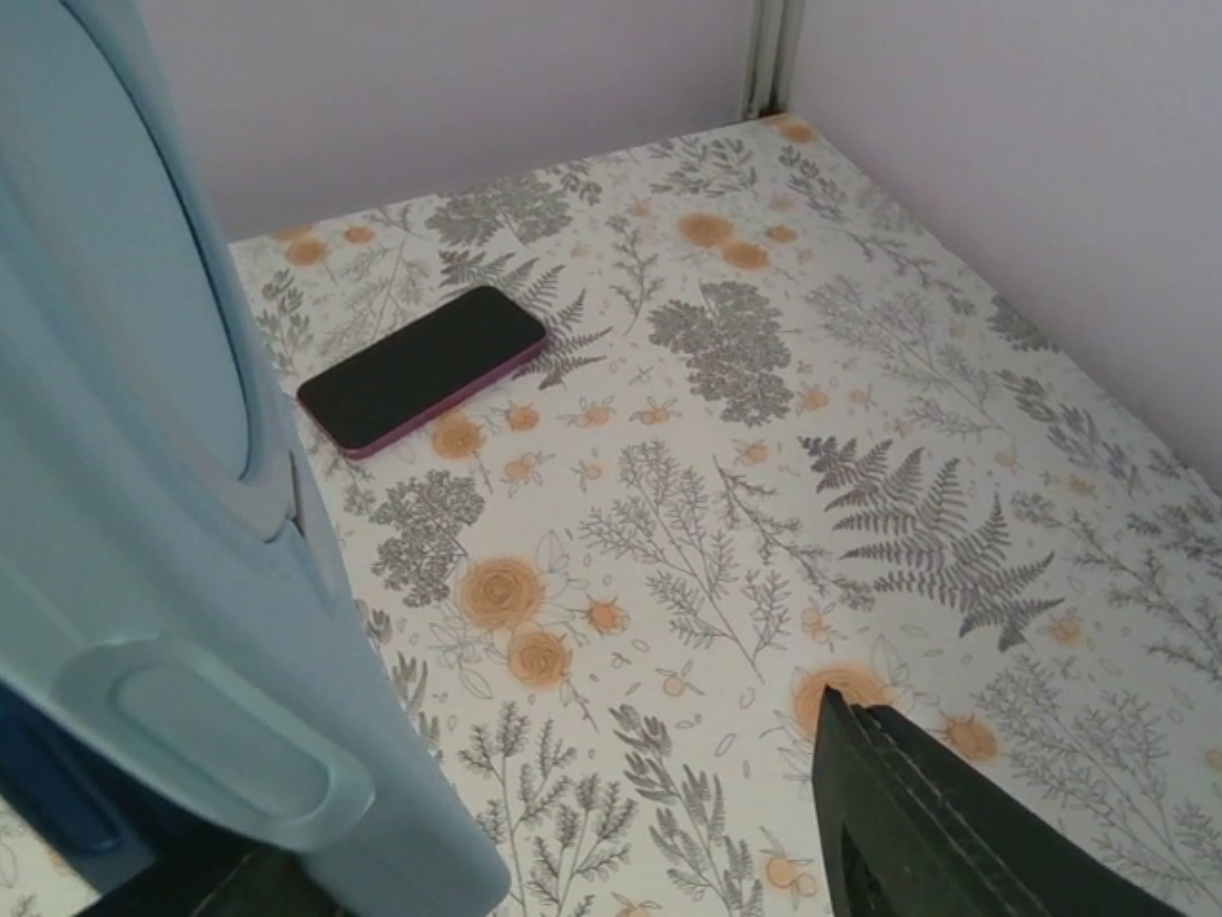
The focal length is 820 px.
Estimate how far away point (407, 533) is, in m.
0.433
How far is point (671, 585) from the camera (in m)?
0.415
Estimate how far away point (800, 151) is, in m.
0.668
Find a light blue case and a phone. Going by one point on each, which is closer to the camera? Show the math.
Light blue case: pixel (48, 459), depth ≈ 4.2 cm
Phone: pixel (398, 383), depth ≈ 49.3 cm
Depths: 4.2 < 49.3
Closer to the camera: light blue case
